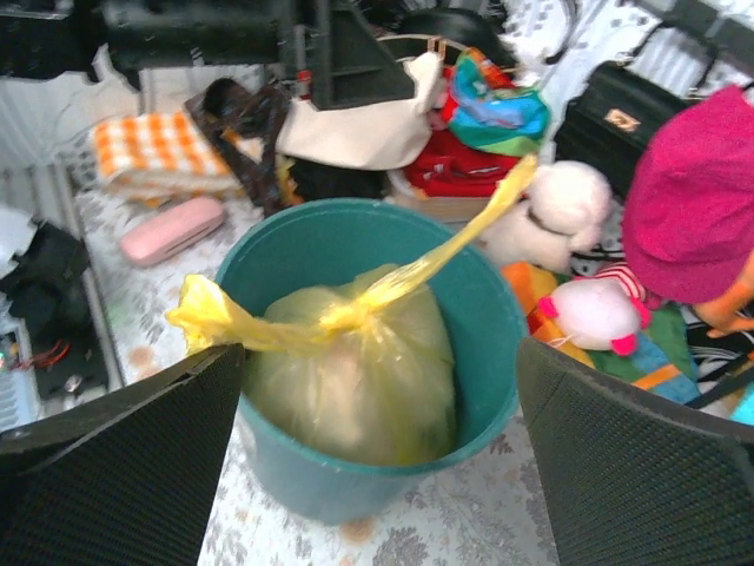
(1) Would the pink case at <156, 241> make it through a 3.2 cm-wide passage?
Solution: No.
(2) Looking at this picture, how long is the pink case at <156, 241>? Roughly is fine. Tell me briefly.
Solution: About 16 cm.
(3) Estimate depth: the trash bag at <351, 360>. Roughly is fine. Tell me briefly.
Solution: Roughly 32 cm.
